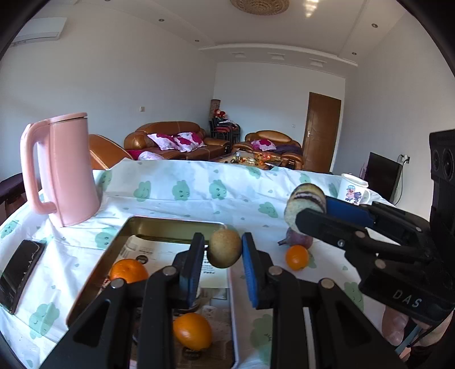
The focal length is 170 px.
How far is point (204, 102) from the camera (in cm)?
406.7
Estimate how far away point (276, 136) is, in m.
3.759
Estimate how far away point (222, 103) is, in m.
4.374
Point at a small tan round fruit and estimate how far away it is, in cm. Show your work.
Position in the image: (225, 245)
Opposite edges: (220, 268), (229, 229)
Apparent size = sqrt((229 - 220)^2 + (268 - 229)^2) = 40 px
Physical size: about 2.7 cm
Depth = focal length * physical size / apparent size = 170 * 2.7 / 40 = 11.5 cm
